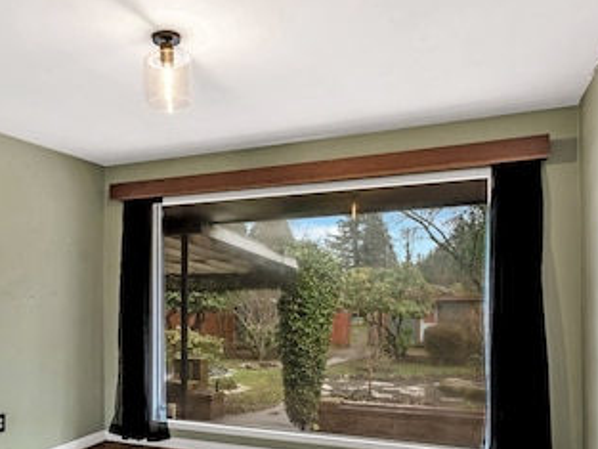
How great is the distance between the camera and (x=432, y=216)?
14.1ft

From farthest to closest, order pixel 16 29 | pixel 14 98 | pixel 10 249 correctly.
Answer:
pixel 10 249, pixel 14 98, pixel 16 29

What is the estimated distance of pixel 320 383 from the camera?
173 inches

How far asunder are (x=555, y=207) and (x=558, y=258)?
316mm

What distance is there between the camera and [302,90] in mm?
3397

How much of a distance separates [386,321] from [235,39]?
2384 millimetres

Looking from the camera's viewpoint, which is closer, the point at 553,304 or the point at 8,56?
the point at 8,56

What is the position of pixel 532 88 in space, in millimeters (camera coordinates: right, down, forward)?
(1235, -718, 3610)

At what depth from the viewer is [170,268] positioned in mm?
4876

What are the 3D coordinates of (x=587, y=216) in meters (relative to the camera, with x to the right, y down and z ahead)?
(1.58, -0.02, 3.66)

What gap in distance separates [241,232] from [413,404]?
1827mm

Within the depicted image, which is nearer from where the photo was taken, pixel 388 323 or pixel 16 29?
pixel 16 29

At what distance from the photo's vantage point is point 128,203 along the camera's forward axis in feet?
15.7

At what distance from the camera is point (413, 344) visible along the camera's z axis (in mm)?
4226

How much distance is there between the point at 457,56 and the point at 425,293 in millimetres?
1731

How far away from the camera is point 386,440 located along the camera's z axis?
4.14m

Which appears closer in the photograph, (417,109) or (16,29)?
(16,29)

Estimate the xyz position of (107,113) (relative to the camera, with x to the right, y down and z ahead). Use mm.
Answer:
(-1189, -683, 3573)

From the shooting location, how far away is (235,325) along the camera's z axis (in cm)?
468

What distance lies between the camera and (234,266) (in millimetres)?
4749

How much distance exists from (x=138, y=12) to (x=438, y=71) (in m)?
1.59

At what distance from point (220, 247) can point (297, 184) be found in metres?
0.88

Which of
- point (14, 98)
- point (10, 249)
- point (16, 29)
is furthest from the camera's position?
point (10, 249)
